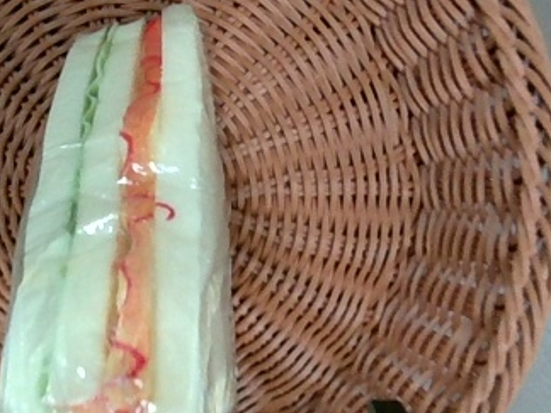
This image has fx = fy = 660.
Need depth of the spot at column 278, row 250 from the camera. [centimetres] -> 25.6
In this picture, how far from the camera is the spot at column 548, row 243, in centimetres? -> 22.0
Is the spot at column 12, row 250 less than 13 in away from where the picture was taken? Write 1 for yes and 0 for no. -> 1
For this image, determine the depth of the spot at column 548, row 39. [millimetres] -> 266
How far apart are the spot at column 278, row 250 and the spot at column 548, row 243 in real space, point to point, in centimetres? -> 9.5
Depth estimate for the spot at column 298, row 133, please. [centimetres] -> 25.0
